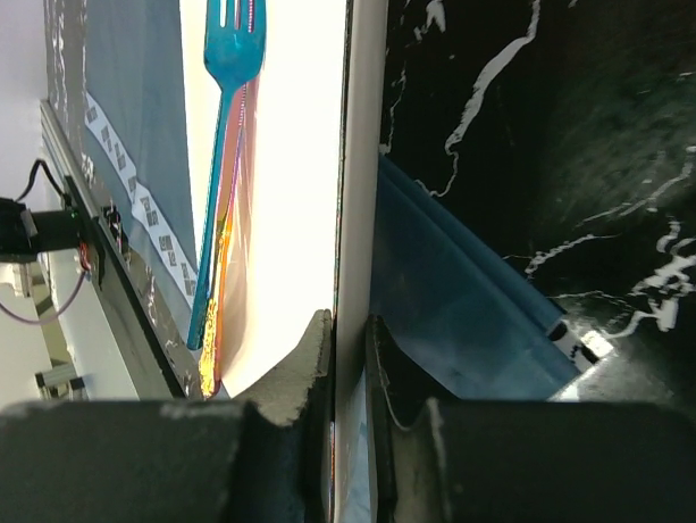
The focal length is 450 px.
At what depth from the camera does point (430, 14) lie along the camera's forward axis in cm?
17.7

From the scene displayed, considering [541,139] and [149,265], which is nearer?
[541,139]

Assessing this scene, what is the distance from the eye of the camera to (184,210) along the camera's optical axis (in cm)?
39.4

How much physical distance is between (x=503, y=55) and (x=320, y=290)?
0.357ft

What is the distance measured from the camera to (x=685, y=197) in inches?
4.90

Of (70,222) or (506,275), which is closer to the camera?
(506,275)

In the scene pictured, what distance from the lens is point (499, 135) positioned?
164 mm

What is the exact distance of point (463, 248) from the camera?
0.602ft

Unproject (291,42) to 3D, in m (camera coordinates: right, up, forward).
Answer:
(-0.022, 0.083, 0.170)

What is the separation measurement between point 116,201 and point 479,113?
511 millimetres

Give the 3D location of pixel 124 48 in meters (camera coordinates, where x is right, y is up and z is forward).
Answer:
(-0.221, 0.210, 0.439)

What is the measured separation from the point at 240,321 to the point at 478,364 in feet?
0.378

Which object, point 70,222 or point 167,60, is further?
point 70,222

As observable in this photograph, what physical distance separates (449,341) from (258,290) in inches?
3.53

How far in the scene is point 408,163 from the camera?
19.9 centimetres

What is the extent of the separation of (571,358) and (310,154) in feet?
0.396

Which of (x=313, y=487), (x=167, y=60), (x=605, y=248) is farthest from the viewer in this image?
(x=167, y=60)

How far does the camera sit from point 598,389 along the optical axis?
5.94 inches

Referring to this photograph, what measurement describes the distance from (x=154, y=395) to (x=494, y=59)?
0.556m

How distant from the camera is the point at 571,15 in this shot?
13.9 cm

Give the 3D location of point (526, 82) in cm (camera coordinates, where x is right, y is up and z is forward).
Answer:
(6.2, 6.2, 15.4)

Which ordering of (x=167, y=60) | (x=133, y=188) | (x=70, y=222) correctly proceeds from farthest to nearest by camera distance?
(x=70, y=222) → (x=133, y=188) → (x=167, y=60)

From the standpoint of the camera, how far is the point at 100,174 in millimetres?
589
